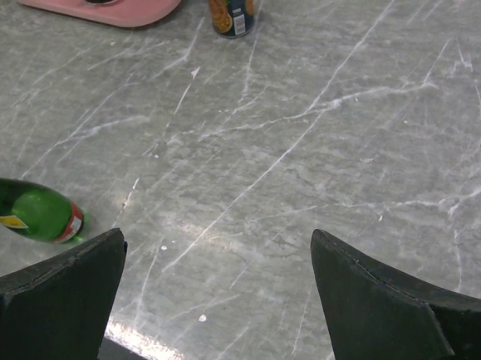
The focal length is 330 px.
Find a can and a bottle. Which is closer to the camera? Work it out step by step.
Can: pixel (233, 16), depth ≈ 51.6 cm
Bottle: pixel (36, 211), depth ≈ 38.1 cm
Depths: 38.1 < 51.6
Closer to the camera: bottle
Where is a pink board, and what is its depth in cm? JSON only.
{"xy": [120, 12], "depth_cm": 57.6}
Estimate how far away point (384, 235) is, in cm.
41.8
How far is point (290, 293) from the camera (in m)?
0.408
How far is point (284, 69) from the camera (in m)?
0.525
